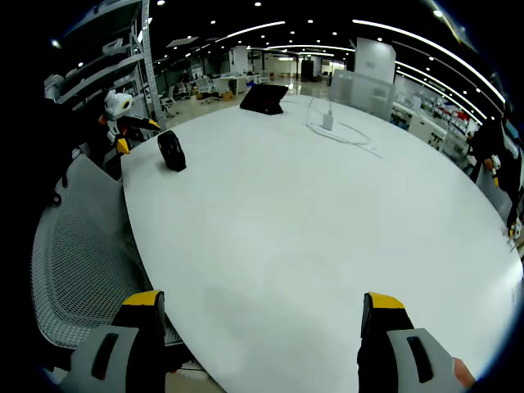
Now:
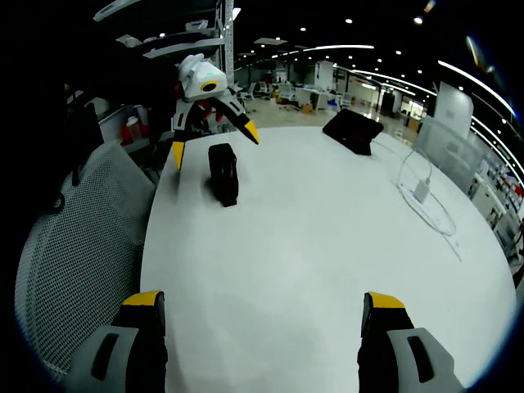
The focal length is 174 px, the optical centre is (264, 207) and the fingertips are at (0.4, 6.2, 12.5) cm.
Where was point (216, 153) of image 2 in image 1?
[163, 139]
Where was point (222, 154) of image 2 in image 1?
[168, 137]
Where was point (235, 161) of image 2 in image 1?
[178, 139]
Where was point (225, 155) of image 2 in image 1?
[170, 137]
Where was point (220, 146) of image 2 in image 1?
[165, 133]
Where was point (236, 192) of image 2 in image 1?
[183, 159]
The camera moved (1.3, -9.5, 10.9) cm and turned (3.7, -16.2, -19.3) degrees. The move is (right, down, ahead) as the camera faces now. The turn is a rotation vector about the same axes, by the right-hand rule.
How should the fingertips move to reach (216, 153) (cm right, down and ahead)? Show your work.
In image 1: (163, 139)
Lens distortion: too large to triangulate
Depth by eye ≈ 29.3 cm
Right of the camera ≈ -8.5 cm
Down from the camera ≈ -9.7 cm
From the fingertips = (right, down, depth) − fingertips = (-8.5, -9.7, 29.3) − (0.4, 6.2, 12.5) = (-8.9, -15.9, 16.8) cm
Would the fingertips close on that exact spot? no
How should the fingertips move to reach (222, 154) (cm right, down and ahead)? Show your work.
In image 1: (168, 137)
Lens distortion: too large to triangulate
Depth by eye ≈ 29.2 cm
Right of the camera ≈ -7.4 cm
Down from the camera ≈ -9.4 cm
From the fingertips = (right, down, depth) − fingertips = (-7.4, -9.4, 29.2) − (0.4, 6.2, 12.5) = (-7.8, -15.6, 16.7) cm
Would the fingertips close on that exact spot? no
